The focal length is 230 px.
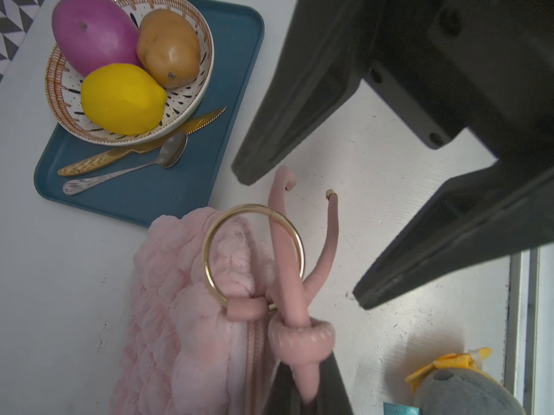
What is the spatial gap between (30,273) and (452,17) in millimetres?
421

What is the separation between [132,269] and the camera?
10.72 inches

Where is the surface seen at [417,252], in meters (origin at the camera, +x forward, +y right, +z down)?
(0.074, 0.047, 0.014)

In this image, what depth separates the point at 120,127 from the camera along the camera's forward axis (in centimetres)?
25.7

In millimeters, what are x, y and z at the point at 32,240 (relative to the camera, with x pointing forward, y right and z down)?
(297, -296, 38)

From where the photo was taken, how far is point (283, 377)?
0.220 feet

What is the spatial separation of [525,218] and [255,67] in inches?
12.98

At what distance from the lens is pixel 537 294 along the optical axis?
21.7 centimetres

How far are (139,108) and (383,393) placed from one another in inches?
14.26

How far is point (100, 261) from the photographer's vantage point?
0.279 metres

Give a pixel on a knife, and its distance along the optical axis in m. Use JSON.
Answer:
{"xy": [142, 147], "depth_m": 0.291}

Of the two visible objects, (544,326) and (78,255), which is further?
(78,255)

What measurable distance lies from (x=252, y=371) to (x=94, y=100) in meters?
0.290

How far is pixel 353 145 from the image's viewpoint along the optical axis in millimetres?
275

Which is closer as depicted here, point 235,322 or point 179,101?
point 235,322

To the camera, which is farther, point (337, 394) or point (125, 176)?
point (125, 176)

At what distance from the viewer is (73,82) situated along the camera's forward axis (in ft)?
0.976

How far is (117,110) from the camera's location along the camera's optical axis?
9.79 inches
